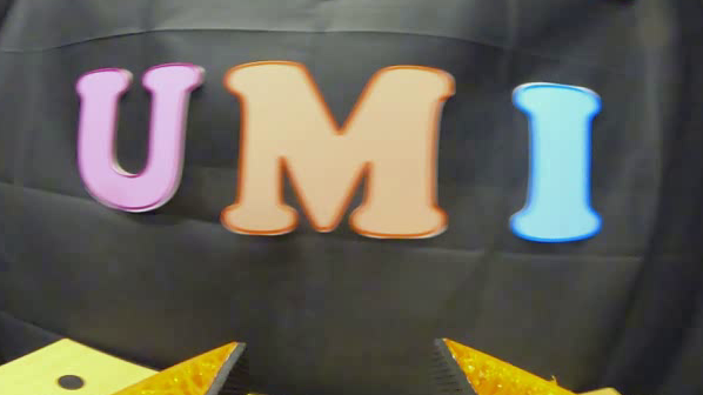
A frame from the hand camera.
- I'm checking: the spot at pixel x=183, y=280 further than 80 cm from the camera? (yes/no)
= no
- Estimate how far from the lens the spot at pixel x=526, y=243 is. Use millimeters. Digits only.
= 632
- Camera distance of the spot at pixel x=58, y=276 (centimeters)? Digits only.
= 65.3
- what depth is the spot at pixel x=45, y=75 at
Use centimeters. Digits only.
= 63.5
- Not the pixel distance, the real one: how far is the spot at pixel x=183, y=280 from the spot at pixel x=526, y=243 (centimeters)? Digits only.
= 61.8
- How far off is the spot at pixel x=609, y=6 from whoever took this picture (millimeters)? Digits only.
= 622
